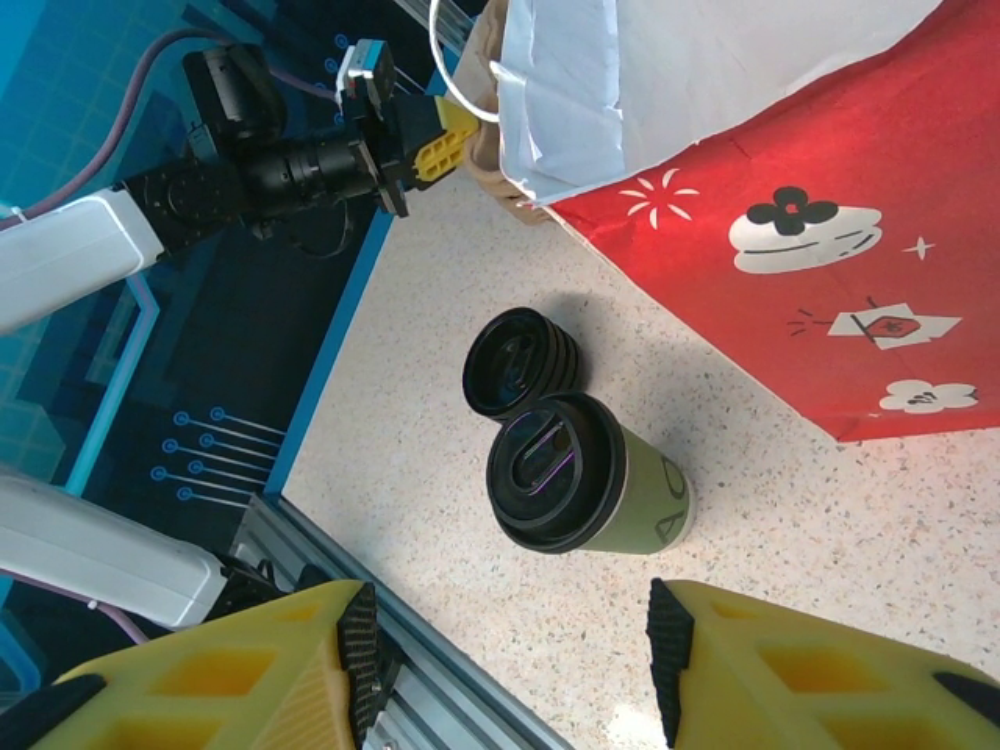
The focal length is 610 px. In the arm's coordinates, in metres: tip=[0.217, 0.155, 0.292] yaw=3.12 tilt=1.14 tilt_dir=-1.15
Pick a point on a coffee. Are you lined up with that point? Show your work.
Coffee: at (586, 477)
Where the gripper would land if lowered vertically: (937, 674)
Error right in the image ≈ -0.100 m
Error up in the image ≈ 0.089 m
Image right, in the arm's axes = (cos(yaw), sin(yaw)) = (cos(3.12), sin(3.12)) = (-1.000, 0.022)
Image up, in the arm's axes = (-sin(yaw), cos(yaw)) = (-0.022, -1.000)
Move = error right × image right + error up × image up = -0.100 × (-1.000, 0.022) + 0.089 × (-0.022, -1.000) = (0.098, -0.091) m
New position = tip + move = (0.217, 0.155) + (0.098, -0.091) = (0.315, 0.064) m
Distance to move = √(0.098² + (-0.091)²) = 0.134 m
Lined up (within 0.02 m)? 0.134 ≥ 0.02, so no
